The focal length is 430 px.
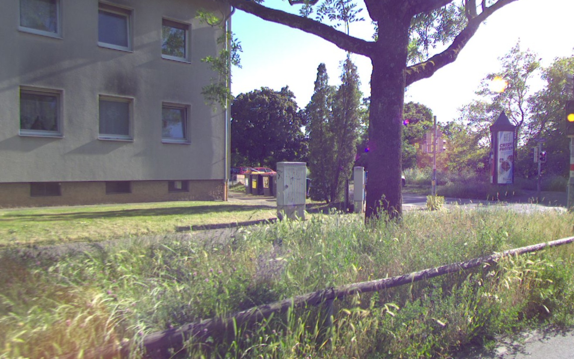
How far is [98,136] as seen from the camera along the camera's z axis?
45.2 ft

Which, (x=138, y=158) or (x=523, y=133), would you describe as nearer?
(x=138, y=158)

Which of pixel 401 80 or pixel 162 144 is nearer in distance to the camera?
pixel 401 80

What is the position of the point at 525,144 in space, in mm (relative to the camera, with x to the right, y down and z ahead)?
(22608, -3242, 39321)

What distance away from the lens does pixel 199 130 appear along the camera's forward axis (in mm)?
15888

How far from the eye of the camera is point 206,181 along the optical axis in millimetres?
16190

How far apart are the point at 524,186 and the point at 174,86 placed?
1061 inches

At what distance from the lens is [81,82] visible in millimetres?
13439

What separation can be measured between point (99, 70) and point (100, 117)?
4.55 feet

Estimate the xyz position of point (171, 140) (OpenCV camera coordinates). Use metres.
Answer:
(-3.93, -1.29, 15.21)

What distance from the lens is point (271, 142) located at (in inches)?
2178

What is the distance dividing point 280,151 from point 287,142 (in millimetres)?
2676

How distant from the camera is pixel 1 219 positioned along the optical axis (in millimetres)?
9492

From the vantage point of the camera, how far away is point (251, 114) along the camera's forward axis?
5408cm

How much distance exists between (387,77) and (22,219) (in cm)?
803

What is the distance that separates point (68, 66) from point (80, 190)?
3.54 meters

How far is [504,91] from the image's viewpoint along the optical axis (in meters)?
35.7

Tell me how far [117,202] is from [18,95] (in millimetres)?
3906

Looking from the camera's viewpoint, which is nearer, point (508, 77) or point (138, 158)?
point (138, 158)

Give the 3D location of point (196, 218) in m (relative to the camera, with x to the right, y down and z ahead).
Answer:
(-2.13, 0.89, 10.52)

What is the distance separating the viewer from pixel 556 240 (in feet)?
17.4

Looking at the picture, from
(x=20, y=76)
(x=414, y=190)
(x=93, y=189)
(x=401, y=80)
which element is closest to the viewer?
(x=401, y=80)

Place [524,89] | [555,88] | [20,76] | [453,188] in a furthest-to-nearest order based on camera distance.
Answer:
[524,89] > [555,88] > [453,188] > [20,76]
